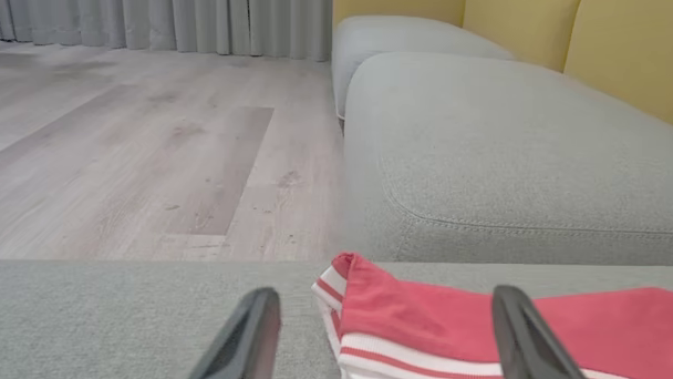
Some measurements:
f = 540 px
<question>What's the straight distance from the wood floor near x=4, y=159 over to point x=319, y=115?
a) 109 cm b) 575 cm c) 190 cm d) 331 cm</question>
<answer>a</answer>
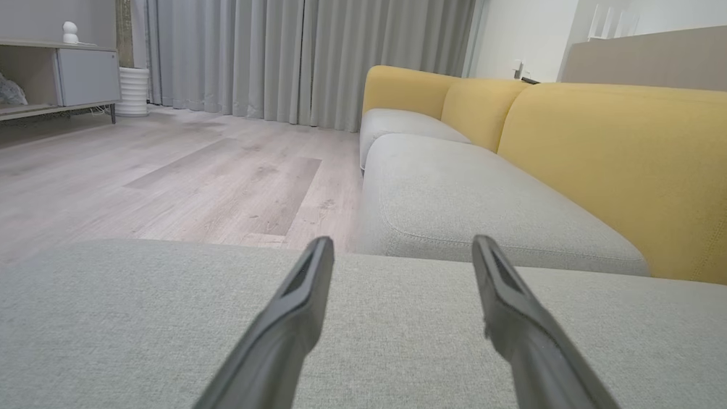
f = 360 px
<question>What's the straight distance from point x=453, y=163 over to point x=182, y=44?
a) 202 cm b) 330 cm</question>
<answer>b</answer>
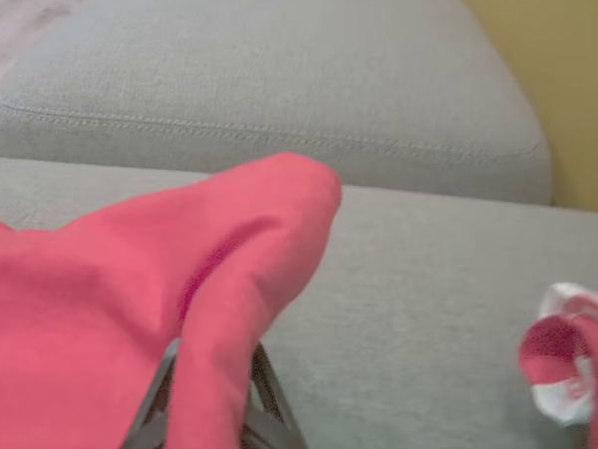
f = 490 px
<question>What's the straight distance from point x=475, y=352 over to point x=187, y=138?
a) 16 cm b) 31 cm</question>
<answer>b</answer>
